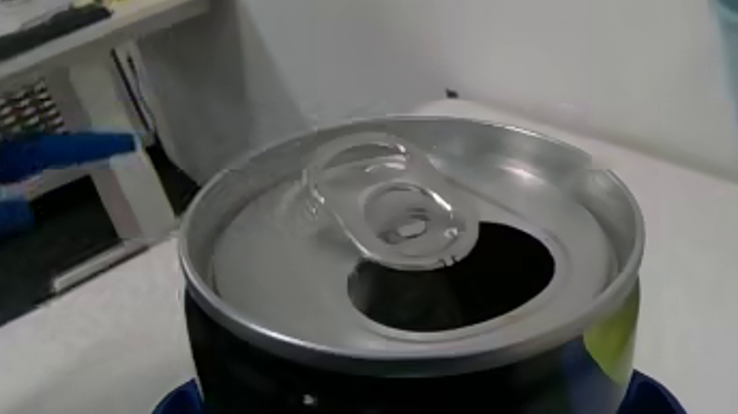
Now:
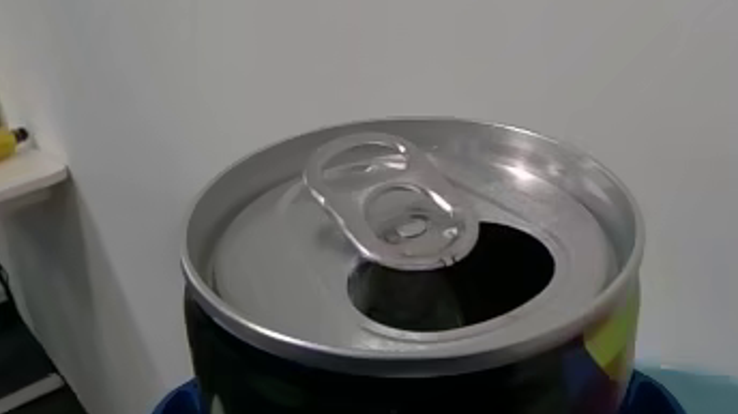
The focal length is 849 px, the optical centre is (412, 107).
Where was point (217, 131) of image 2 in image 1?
out of view
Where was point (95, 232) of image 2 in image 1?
[255, 33]
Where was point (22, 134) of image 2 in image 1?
out of view
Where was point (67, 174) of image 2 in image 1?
out of view
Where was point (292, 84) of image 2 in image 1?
out of view
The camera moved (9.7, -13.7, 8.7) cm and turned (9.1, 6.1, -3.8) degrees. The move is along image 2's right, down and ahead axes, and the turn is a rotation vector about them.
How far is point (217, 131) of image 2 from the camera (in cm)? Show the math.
Same point in image 1: out of view, so can't triangulate
Depth ≈ 85.3 cm
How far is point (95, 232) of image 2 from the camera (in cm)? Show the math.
Same point in image 1: (255, 33)
Lens distortion: small
With the camera's turn undone = (255, 33) rotated by (-9.1, -6.1, 3.8) degrees = (161, 154)
Disparity in y = 154 − 232 = -78 px
Pixels from centre = 154 − 107 = 47 px
Depth = (focal length × move down − pixels from centre × move ahead) / disparity = (849 × (-13.7) − 47 × 8.7) / (-78) = (-11631.3 − 408.9) / (-78) = -12040.2 / (-78) = 154.4 cm
